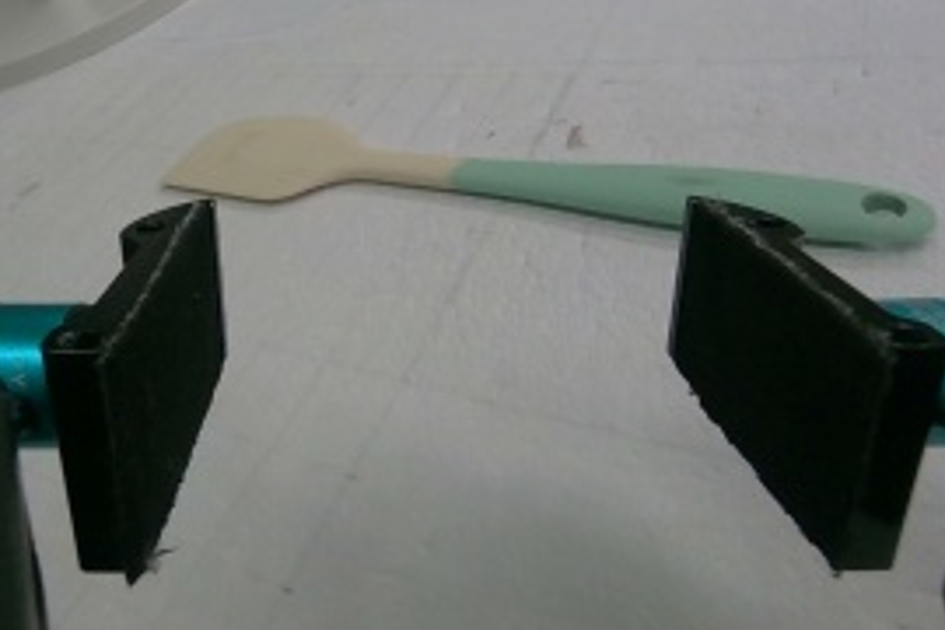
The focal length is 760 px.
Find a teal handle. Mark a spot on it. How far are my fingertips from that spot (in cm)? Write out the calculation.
Where the fingertips would meet: pixel (432, 266), depth ≈ 11.2 cm
Teal handle: pixel (537, 180), depth ≈ 19.2 cm
Ahead = object depth - fingertip depth = 19.2 - 11.2 = 8.0 cm
Right of the fingertips ≈ 3.3 cm
Down from the fingertips ≈ -1.7 cm
Straight-line distance = √(ahead² + right² + down²) = √(8.0² + 3.3² + (-1.7)²) = 8.8 cm
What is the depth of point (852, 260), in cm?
15.1
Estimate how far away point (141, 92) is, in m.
0.32
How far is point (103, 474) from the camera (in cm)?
6.9
